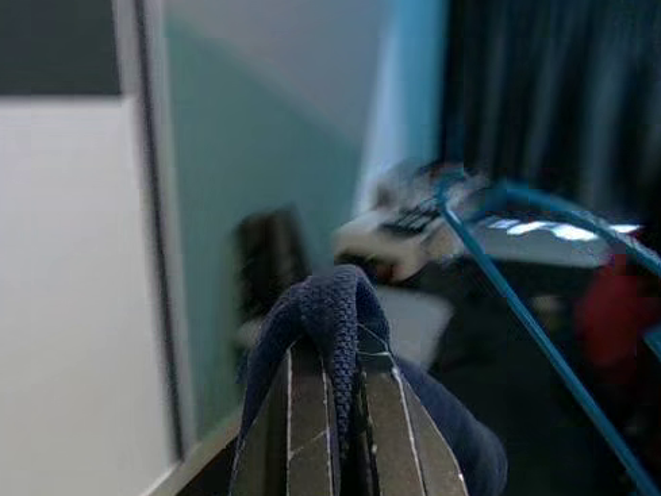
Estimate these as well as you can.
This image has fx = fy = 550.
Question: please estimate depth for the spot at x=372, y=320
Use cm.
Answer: 10.4 cm

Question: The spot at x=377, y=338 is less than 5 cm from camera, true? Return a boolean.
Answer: false

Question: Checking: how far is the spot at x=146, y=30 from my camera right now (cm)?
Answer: 96.1 cm

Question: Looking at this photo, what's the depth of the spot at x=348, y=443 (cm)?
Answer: 7.9 cm

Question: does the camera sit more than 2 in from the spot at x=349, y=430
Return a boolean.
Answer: true

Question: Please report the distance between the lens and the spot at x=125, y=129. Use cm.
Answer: 94.7 cm

